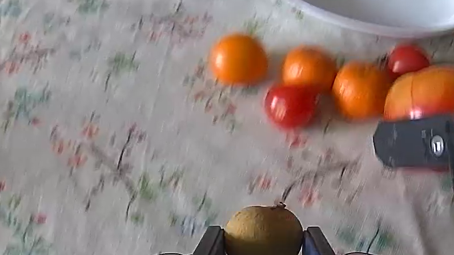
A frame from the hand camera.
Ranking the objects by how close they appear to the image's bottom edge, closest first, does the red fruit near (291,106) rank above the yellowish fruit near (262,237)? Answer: No
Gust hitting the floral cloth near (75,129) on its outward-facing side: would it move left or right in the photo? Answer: Right
